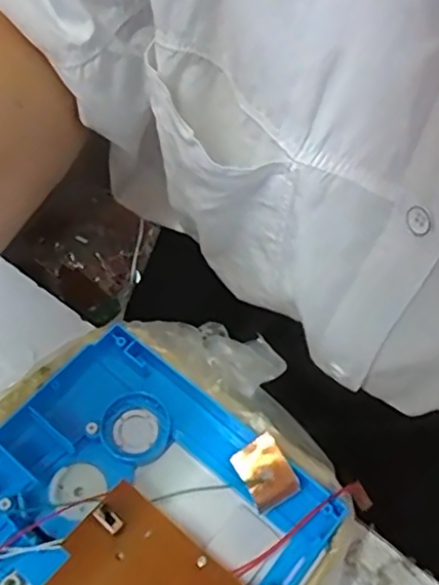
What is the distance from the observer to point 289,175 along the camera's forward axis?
24.9cm

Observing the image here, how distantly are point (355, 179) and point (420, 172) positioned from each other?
0.025m

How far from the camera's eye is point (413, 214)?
23.6cm

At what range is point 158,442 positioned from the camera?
290mm

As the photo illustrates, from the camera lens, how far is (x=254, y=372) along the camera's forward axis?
0.309 metres

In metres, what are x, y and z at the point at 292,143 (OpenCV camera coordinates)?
(0.028, -0.056, 0.242)

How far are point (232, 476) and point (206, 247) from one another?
12.2 cm

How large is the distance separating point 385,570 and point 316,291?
0.433ft

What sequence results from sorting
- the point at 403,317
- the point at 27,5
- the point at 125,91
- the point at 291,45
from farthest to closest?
the point at 125,91, the point at 27,5, the point at 403,317, the point at 291,45

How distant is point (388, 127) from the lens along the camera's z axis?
0.231m

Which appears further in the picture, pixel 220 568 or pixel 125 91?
pixel 125 91

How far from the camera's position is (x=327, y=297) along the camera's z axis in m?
0.268

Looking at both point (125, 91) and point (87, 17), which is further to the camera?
point (125, 91)

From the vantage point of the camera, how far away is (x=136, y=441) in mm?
292

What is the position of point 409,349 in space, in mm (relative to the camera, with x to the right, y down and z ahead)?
(75, 23, 255)

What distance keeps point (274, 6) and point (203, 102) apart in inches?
3.12

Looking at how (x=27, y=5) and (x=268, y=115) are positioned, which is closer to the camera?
(x=268, y=115)

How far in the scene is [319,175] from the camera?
0.245m

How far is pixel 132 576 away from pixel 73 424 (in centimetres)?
7.1

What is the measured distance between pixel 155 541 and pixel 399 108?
18.9 cm

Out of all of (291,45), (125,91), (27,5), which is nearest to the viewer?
(291,45)

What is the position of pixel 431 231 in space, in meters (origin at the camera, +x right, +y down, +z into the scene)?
(0.077, -0.022, 0.232)

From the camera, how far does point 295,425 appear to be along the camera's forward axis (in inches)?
11.65
